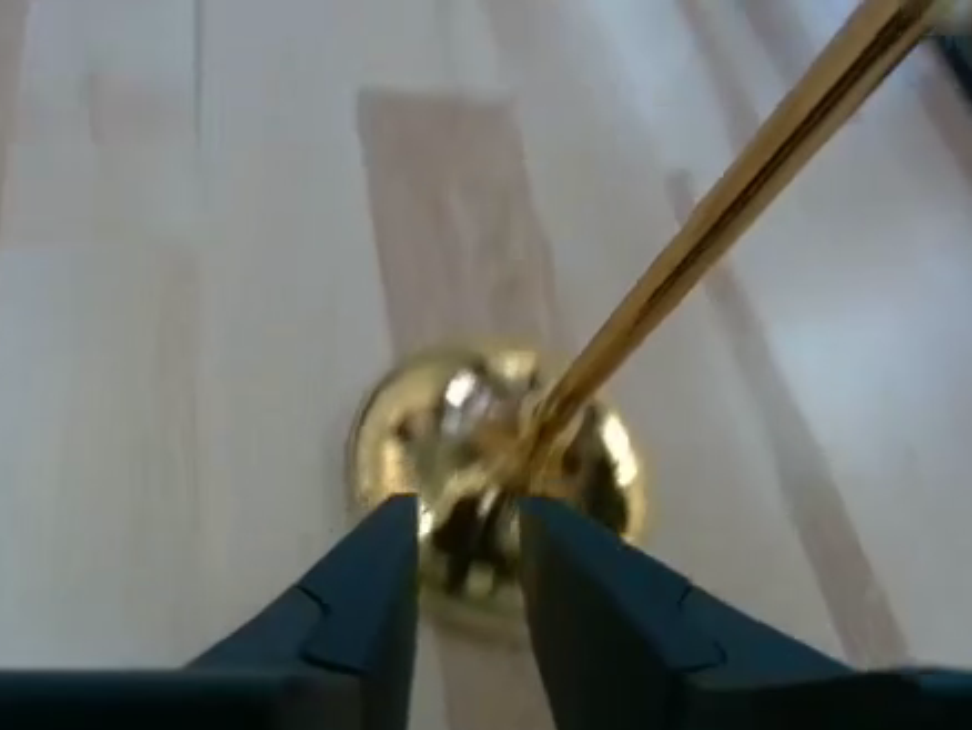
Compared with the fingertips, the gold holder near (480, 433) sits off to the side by 0.6 cm right.
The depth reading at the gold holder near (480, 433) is 15.8 cm.
